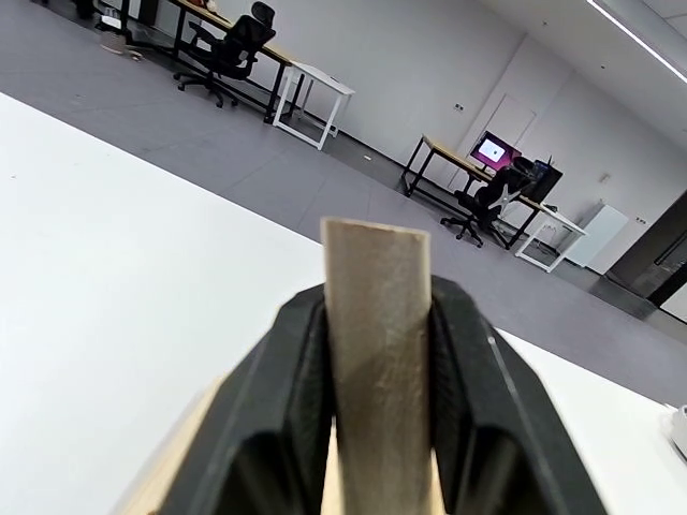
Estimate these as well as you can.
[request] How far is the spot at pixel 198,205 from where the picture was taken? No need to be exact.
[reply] approximately 46 cm
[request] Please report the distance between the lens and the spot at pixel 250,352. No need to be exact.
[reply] approximately 6 cm
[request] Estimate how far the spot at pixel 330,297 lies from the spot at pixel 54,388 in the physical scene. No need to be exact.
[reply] approximately 26 cm
